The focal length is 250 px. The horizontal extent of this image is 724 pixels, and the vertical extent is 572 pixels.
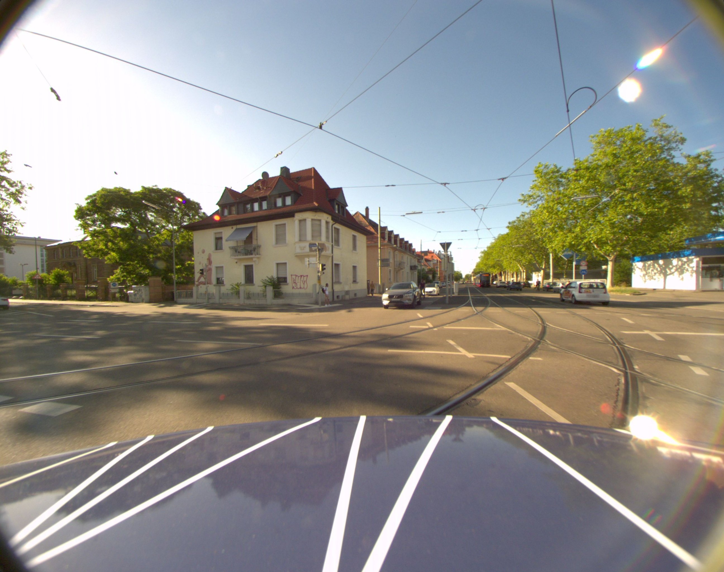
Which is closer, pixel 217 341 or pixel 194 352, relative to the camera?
pixel 194 352

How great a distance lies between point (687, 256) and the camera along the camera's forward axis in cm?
2457

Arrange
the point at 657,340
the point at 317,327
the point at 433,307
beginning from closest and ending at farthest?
the point at 657,340 < the point at 317,327 < the point at 433,307

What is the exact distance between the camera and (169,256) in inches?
1108

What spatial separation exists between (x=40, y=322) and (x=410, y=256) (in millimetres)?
48343

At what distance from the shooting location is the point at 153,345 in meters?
7.30

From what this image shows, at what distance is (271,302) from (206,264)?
7.71 metres

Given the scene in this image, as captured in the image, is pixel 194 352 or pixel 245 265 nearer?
pixel 194 352

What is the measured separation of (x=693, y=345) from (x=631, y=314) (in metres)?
6.84

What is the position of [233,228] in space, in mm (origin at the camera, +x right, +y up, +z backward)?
(-12024, 5630, -23566)

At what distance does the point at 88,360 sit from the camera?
232 inches

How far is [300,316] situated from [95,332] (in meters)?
7.95

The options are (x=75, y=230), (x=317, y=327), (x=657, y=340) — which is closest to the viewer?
(x=657, y=340)

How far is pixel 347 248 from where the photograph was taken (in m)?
25.5

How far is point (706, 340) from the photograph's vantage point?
6.19m

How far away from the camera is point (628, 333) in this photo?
7236 mm

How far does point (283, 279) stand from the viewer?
73.7ft

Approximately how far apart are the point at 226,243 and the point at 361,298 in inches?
550

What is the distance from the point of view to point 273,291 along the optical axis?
19896 millimetres

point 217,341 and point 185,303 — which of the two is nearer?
point 217,341

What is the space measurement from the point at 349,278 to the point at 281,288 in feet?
23.3

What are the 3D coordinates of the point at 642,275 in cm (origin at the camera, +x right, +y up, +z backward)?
(3405, 162, -3105)

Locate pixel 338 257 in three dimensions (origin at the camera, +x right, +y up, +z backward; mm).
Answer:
(-2312, 2870, -23649)
